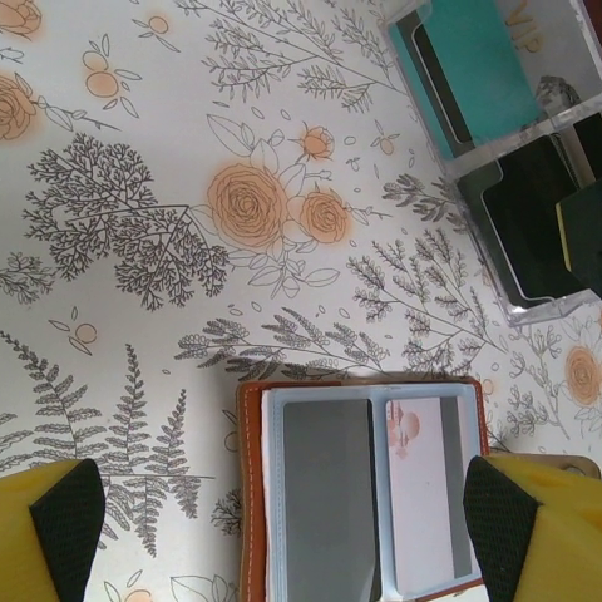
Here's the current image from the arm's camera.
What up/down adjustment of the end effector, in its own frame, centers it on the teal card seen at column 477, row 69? Should be 0.070 m up.
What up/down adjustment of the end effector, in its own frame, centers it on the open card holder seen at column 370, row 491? Should be 0.096 m down.
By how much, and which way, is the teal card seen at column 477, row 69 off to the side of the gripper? That's 0.111 m right.
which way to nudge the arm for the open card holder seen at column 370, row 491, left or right The open card holder seen at column 370, row 491? right.
